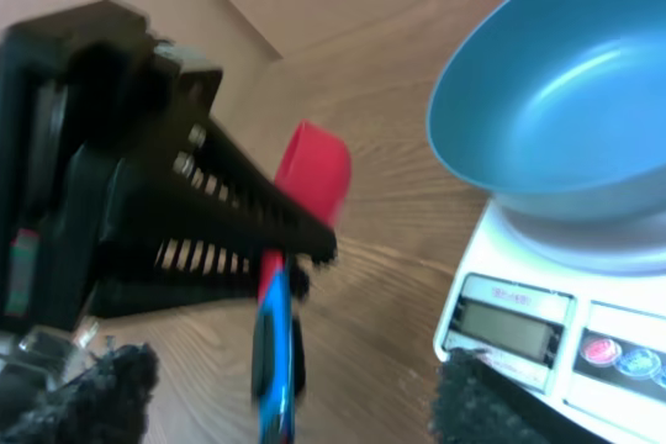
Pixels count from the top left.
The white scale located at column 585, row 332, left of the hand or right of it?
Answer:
I'd say right.
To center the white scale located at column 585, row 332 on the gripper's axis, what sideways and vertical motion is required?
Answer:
It's 5.8in right and 2.6in down in the gripper's frame.
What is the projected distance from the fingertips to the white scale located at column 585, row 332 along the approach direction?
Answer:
3.6in along the approach axis.
